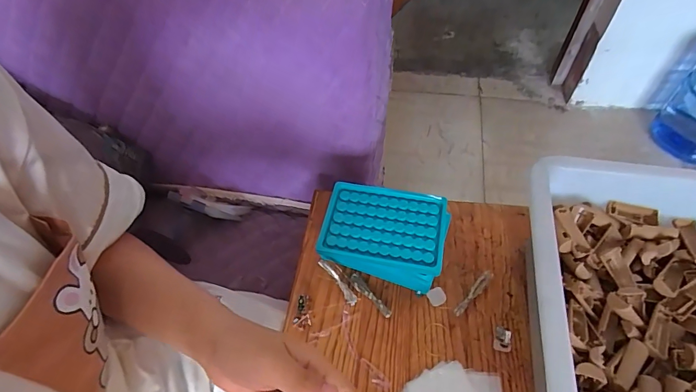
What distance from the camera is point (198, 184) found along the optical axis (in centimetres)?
62.1

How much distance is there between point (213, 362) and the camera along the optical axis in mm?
275

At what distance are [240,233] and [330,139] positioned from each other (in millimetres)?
218

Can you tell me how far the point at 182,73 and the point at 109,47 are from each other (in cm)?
9.6

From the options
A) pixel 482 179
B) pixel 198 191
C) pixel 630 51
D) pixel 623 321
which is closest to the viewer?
pixel 623 321

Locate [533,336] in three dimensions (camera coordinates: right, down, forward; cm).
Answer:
(19.8, 15.0, 41.6)

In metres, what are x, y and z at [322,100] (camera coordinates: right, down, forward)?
(-0.031, -0.116, 0.473)

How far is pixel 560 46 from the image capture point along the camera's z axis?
1.723 metres

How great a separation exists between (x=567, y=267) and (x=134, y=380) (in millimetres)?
412

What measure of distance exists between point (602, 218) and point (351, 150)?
0.969ft

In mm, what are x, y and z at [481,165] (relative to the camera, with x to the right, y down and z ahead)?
(431, -99, 1259)

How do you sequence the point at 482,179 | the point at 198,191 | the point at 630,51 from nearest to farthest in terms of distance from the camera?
1. the point at 198,191
2. the point at 482,179
3. the point at 630,51

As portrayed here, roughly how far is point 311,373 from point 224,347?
0.204ft

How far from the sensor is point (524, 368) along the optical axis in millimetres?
398

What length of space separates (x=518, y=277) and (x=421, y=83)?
3.742 ft

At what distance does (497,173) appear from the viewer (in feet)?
4.102

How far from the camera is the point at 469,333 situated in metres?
0.418

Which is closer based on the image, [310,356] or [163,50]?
[310,356]

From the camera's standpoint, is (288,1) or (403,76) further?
(403,76)

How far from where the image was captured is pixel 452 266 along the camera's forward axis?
0.466 meters

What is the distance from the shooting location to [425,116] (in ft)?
4.378

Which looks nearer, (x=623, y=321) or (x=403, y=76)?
(x=623, y=321)

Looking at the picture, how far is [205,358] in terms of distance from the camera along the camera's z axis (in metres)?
0.283
